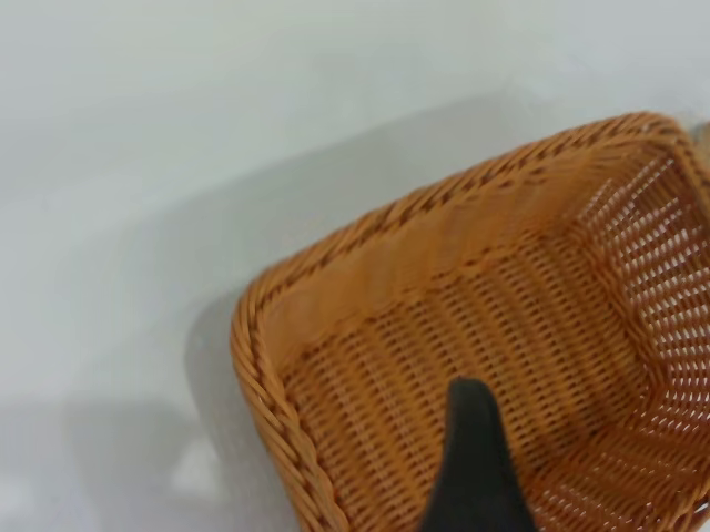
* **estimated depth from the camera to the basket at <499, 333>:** 41.3 centimetres
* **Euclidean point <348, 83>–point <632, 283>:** 22.3 centimetres
